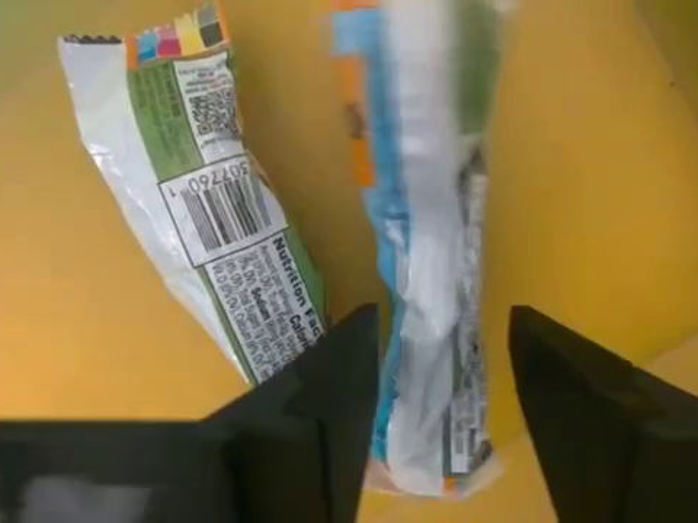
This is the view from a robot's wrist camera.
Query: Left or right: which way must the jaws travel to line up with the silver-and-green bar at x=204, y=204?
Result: Left.
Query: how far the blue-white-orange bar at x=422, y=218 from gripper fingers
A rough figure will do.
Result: Approximately 3 cm.
